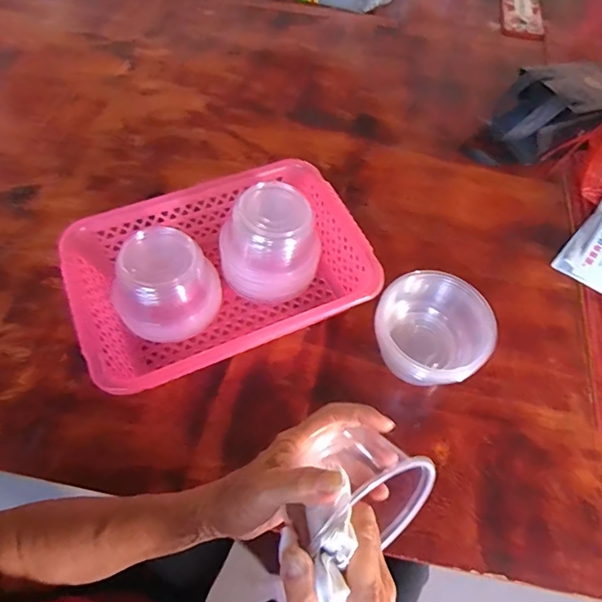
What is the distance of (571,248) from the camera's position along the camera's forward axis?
602mm

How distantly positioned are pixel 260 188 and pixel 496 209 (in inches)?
13.42

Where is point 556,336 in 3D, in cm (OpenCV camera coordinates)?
(30.5, 4.3, 54.7)

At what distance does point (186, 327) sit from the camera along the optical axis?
51.5 centimetres

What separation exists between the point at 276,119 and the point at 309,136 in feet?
0.204

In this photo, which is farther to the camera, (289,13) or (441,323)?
(289,13)

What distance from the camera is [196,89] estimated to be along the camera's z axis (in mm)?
734

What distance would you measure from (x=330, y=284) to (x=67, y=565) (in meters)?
0.374

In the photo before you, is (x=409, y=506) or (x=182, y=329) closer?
(x=409, y=506)

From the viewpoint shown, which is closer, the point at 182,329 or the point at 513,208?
the point at 182,329

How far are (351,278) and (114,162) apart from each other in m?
0.376

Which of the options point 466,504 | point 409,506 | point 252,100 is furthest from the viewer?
point 252,100

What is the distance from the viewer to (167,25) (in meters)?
0.850

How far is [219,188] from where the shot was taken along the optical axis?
0.551 meters

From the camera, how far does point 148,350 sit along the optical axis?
514 millimetres

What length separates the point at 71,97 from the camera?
2.456ft

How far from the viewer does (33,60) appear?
0.790 m

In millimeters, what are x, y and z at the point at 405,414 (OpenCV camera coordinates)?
(113, 124, 500)

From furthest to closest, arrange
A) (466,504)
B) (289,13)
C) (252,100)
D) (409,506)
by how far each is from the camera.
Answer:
(289,13) → (252,100) → (466,504) → (409,506)

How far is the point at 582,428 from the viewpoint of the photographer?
1.591ft

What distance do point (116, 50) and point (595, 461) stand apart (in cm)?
93.7

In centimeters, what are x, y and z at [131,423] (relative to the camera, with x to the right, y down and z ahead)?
(-17.3, 12.6, 47.0)

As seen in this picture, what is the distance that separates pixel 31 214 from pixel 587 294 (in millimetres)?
734
